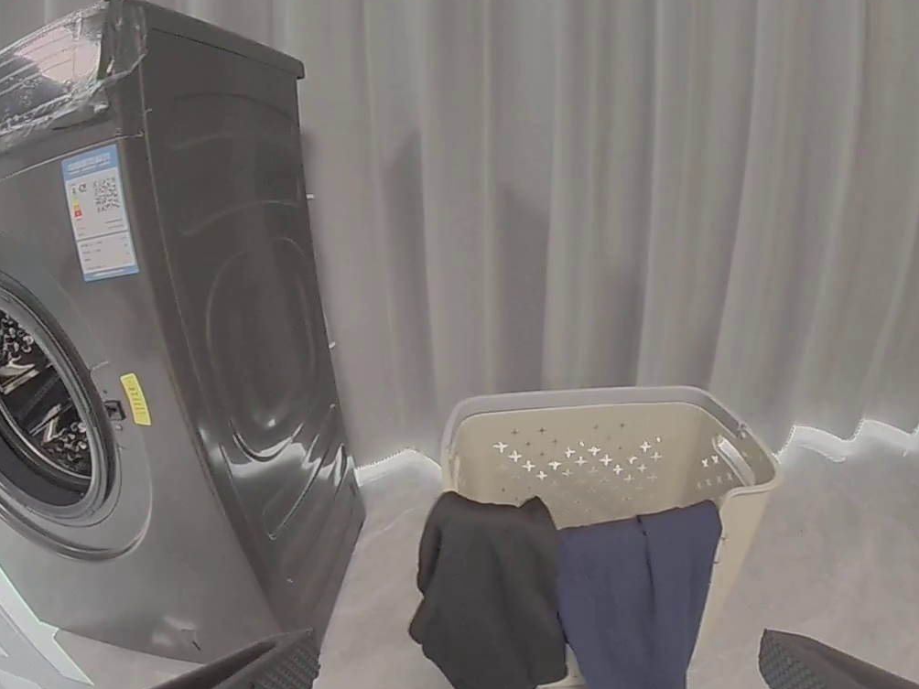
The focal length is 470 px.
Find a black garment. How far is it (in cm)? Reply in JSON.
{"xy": [485, 625], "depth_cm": 45.4}
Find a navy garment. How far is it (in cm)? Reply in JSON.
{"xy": [632, 581], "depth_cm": 45.6}
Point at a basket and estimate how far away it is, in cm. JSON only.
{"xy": [601, 454], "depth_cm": 71.5}
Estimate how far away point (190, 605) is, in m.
0.516
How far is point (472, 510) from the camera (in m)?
0.441
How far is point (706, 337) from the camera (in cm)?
98.0
